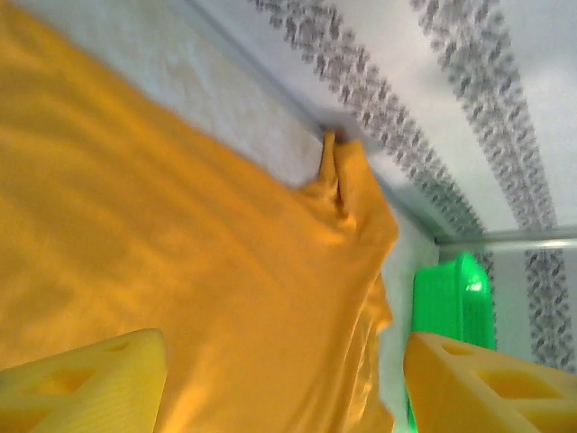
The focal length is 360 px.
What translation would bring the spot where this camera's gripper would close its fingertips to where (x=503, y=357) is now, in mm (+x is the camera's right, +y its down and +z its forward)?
(47, -5, -19)

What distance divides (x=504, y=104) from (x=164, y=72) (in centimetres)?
41.4

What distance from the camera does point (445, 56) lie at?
1.301ft

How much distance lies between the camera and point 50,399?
0.196 ft

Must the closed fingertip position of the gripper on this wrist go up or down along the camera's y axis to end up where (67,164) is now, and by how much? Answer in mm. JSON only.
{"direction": "up", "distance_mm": 73}

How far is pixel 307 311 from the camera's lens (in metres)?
0.438

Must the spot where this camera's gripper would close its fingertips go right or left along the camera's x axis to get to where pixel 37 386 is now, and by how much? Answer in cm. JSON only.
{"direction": "left", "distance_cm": 4.8}

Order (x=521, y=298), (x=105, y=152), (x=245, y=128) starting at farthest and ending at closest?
(x=521, y=298) → (x=245, y=128) → (x=105, y=152)

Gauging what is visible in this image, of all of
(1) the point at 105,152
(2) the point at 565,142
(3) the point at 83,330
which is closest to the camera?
(3) the point at 83,330

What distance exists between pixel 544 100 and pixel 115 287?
0.520 meters

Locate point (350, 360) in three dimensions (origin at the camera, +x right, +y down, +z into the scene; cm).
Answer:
(9.3, 19.3, 48.4)

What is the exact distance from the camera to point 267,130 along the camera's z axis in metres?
0.419

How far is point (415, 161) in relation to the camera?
60.2cm

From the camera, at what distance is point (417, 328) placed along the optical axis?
66.9 cm

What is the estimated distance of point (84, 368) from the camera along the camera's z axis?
71 millimetres

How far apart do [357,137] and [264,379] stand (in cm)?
37.9

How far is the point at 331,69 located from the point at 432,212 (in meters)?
0.473

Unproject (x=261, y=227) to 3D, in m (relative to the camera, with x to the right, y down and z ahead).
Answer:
(-0.023, 0.009, 0.389)

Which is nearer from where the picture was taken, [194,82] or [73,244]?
[73,244]

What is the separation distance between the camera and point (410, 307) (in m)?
0.694

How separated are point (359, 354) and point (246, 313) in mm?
224

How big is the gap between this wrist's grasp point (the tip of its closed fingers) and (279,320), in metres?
0.313

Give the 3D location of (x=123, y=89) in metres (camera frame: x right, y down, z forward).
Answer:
(-0.129, -0.105, 0.285)

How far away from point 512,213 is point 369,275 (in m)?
0.421

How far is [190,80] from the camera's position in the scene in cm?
34.1

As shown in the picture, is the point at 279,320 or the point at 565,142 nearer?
the point at 279,320

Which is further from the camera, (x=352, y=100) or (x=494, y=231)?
(x=494, y=231)
